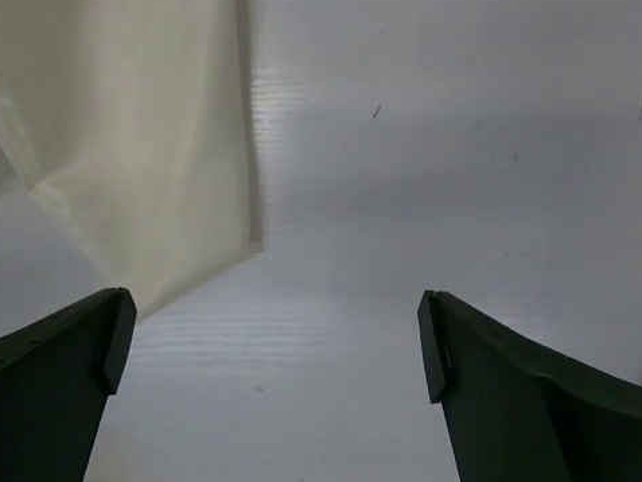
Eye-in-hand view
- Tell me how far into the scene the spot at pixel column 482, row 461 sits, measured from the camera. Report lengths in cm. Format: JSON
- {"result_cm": 10.8}
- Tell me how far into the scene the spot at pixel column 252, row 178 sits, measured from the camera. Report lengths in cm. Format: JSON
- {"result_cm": 25.5}
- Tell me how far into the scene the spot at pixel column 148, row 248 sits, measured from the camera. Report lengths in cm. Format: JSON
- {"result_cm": 26.0}
